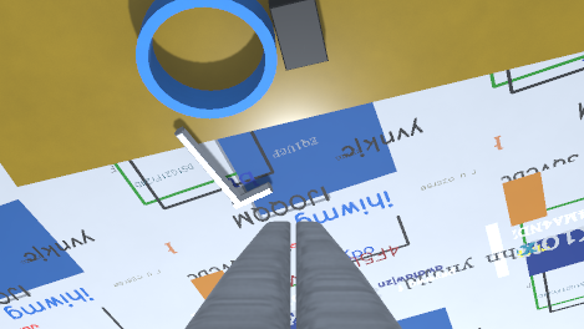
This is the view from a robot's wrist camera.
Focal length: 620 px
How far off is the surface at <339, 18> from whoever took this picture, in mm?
417mm
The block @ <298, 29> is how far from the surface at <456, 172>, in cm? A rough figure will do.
20cm
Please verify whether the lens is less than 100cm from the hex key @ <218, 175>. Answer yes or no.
yes
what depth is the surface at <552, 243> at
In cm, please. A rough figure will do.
58cm
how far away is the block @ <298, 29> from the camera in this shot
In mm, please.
402mm
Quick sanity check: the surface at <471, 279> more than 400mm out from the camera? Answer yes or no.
yes
